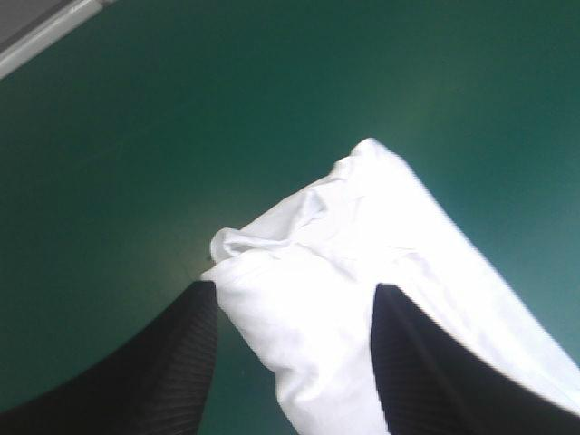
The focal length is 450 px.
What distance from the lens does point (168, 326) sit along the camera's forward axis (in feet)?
0.303

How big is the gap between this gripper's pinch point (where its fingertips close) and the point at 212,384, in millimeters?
247

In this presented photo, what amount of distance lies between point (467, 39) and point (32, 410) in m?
0.426

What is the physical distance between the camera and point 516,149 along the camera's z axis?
1.165 ft

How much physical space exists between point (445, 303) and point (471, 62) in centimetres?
21.5

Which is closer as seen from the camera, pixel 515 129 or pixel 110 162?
pixel 515 129

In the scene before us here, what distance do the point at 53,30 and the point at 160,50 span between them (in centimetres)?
15.6

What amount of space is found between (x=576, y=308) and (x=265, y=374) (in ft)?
0.718

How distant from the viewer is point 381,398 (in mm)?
110

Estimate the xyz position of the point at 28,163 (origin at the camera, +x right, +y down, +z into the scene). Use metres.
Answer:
(-0.267, -0.034, 0.464)

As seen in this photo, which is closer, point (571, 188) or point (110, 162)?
point (571, 188)

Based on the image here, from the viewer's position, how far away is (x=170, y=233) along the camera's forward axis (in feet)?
1.294

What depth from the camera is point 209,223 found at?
1.276ft

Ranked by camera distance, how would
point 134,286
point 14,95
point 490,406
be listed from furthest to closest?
point 14,95 → point 134,286 → point 490,406

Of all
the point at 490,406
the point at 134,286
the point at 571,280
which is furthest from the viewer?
the point at 134,286

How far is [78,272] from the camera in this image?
0.400m

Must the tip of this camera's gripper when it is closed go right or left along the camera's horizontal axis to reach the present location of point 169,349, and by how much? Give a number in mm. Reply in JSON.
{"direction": "left", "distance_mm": 23}

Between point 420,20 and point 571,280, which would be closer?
point 571,280

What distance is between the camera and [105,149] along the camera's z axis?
44.9cm

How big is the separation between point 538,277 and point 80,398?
12.68 inches

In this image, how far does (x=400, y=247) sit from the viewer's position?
1.055ft

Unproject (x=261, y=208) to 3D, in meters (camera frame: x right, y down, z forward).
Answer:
(-0.023, 0.011, 0.382)

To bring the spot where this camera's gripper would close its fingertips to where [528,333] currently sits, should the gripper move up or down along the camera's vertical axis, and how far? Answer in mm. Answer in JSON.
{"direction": "down", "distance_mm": 58}

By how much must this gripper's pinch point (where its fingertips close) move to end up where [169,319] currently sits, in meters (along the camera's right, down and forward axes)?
(-0.027, -0.006, -0.027)

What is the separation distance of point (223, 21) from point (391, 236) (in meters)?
0.306

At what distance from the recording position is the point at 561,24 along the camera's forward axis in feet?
1.265

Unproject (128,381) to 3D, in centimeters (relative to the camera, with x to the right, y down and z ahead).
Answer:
(-2.6, 3.0, 7.3)
